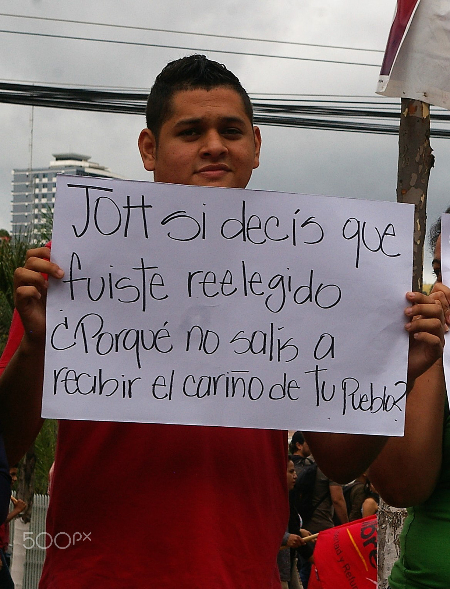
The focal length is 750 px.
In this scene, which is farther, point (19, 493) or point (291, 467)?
point (19, 493)

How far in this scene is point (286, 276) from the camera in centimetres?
177

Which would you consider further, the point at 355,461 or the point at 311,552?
the point at 311,552

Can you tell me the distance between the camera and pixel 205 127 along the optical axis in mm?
1793

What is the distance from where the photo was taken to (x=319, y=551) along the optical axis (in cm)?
416

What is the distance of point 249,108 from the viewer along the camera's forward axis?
1.91 metres

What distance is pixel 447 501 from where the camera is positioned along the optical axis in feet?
6.41

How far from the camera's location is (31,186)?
23.2 metres

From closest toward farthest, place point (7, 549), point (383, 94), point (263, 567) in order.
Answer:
point (263, 567)
point (383, 94)
point (7, 549)

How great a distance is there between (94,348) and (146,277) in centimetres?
20

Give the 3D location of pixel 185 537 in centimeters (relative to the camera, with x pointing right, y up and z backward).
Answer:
(-8, -51, -159)

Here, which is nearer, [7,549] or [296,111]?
[7,549]

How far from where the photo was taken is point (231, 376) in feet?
5.61

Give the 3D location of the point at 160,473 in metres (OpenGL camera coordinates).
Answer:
(-0.14, -0.39, -1.64)

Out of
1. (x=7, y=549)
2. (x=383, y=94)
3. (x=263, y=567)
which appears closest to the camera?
(x=263, y=567)

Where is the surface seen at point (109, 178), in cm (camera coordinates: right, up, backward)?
(-26, 26, -168)

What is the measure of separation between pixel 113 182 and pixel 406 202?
2681 millimetres

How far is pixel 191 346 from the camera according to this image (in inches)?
67.2

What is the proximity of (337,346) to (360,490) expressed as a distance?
628cm

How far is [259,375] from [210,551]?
15.6 inches

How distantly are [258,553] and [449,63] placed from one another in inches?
89.0

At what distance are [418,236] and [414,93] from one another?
1.04m

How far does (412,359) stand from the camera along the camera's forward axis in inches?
70.9
